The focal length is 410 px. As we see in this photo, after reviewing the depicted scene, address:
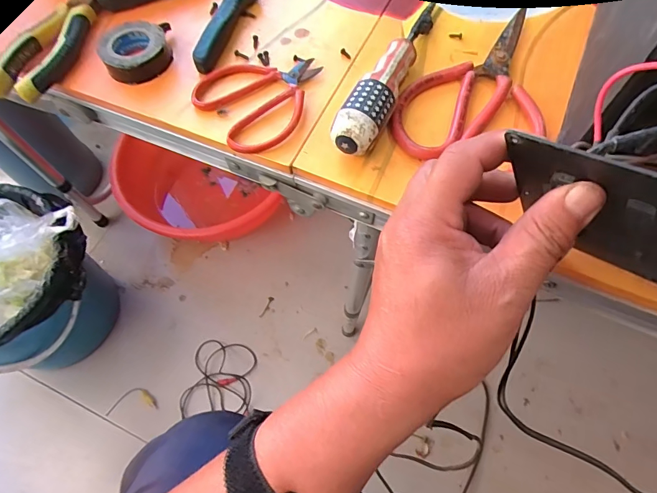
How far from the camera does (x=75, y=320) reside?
0.671 meters

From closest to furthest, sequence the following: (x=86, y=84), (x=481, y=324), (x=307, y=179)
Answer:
(x=481, y=324)
(x=307, y=179)
(x=86, y=84)

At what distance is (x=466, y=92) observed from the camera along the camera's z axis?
318mm

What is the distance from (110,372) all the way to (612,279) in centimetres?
81.7

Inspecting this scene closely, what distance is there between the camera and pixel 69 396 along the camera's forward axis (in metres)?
0.734

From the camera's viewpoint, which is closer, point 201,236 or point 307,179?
point 307,179

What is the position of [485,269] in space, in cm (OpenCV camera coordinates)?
(6.9, 1.0, 18.2)

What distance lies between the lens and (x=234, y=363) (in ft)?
2.473

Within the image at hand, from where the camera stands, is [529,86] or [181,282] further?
[181,282]

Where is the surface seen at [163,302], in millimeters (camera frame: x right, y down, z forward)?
(-331, 113, 832)

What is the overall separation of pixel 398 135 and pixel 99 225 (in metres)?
0.789

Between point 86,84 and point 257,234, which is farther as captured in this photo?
point 257,234

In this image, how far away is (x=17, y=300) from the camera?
65.8cm

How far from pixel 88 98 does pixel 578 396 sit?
2.807 feet

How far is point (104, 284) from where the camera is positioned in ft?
2.405

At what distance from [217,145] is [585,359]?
771 millimetres

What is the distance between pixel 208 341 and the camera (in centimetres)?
79.5

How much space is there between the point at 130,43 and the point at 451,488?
29.51 inches

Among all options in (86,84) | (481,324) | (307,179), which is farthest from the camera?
(86,84)

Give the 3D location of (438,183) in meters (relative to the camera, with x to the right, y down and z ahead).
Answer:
(0.051, -0.029, 0.191)

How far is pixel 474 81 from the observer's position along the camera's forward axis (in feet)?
1.056

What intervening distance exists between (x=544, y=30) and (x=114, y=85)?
0.367 metres

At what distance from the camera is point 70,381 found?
0.777 m
